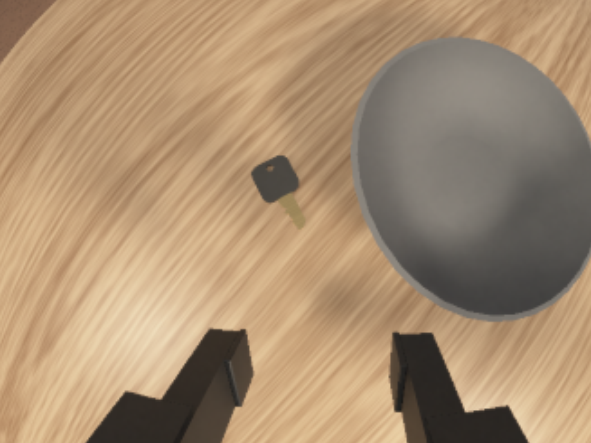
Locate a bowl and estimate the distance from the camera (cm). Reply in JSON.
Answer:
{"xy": [476, 178], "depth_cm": 17.0}

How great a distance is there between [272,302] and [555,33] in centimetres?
32.5

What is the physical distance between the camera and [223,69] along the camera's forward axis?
0.19 meters

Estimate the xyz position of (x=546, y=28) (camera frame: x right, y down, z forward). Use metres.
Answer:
(0.217, -0.177, 0.190)

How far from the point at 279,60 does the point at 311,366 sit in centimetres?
18.3

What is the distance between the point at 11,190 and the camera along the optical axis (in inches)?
7.46

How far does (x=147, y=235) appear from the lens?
179 millimetres

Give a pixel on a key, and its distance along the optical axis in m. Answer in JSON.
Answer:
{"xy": [279, 187], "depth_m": 0.176}

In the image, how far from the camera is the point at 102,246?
17.9 centimetres

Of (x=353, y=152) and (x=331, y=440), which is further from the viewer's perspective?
(x=331, y=440)

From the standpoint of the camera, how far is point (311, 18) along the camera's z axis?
19.5 centimetres

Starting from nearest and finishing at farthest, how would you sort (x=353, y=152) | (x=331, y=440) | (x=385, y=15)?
(x=353, y=152) → (x=331, y=440) → (x=385, y=15)

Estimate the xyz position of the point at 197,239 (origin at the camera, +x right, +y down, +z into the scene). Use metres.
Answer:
(-0.055, 0.010, 0.177)

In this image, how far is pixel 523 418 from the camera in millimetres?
150

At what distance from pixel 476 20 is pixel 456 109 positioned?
10.0 cm

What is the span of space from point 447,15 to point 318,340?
24.5cm

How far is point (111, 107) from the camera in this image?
0.19m

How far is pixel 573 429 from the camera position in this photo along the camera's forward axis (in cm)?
14.3
